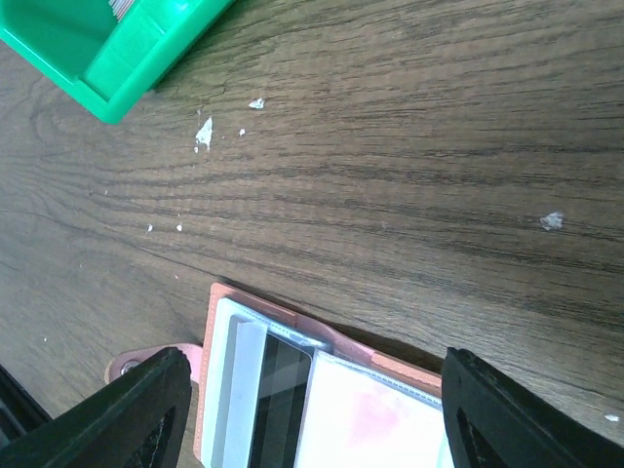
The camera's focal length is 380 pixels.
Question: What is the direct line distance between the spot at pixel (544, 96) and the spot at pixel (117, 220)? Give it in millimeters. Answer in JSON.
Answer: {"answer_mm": 270}

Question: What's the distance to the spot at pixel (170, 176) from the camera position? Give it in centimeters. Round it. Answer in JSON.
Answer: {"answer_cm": 24}

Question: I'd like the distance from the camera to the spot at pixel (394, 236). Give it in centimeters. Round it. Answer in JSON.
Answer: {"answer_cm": 15}

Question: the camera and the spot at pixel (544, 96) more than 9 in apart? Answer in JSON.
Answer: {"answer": false}

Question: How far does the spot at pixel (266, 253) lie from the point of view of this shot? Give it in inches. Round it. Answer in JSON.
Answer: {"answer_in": 7}

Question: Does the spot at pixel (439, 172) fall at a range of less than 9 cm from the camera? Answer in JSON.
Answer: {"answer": false}

